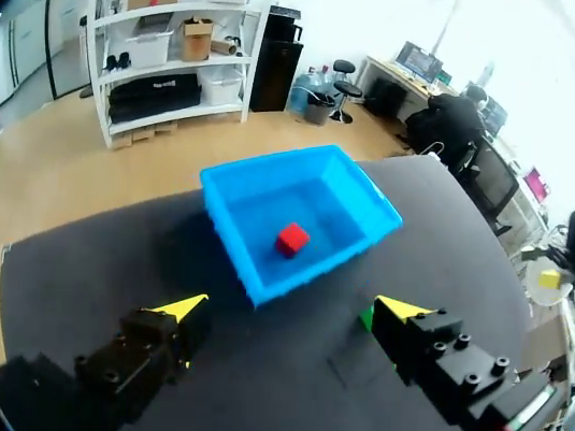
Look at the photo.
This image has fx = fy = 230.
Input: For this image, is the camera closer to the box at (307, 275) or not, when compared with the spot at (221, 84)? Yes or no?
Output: yes
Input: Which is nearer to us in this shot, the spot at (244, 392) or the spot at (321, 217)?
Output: spot at (244, 392)
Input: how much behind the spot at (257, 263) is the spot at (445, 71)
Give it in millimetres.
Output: 1707
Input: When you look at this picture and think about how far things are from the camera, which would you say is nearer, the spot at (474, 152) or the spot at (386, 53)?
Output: spot at (474, 152)
